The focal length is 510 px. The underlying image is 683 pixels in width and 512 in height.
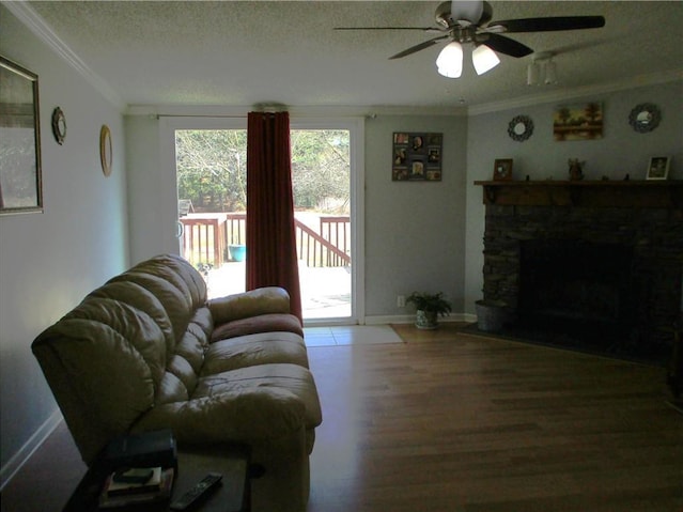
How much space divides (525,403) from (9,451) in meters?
2.91

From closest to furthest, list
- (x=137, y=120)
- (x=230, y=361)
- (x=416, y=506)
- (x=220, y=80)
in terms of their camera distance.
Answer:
1. (x=416, y=506)
2. (x=230, y=361)
3. (x=220, y=80)
4. (x=137, y=120)

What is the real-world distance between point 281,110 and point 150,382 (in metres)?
3.62

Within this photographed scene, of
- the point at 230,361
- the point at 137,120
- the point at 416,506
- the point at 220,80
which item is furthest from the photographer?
the point at 137,120

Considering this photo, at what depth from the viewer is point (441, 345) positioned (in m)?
4.62

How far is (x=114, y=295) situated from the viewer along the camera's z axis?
84.2 inches

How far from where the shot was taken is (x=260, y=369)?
8.37ft

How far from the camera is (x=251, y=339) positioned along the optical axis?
3.07 meters

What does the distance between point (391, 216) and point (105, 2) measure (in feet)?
11.2

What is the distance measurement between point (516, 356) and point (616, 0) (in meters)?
2.76

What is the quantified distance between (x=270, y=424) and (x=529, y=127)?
4.08m

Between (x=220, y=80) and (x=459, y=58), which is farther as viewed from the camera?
(x=220, y=80)

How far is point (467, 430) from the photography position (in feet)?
9.64

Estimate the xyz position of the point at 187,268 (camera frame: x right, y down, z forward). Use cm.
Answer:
(-102, 9, 338)

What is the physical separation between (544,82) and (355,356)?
2.55 m

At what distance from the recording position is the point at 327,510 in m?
2.21

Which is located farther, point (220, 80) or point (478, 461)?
point (220, 80)

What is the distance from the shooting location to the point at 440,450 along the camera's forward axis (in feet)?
8.87

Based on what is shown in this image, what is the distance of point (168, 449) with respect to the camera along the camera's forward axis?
149cm

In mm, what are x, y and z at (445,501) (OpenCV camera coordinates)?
(458, 1086, 2254)

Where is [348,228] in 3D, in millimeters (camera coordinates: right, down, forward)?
(80, -295, 5418)

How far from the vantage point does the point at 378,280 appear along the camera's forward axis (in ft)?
17.7

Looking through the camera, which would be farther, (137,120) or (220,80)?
(137,120)
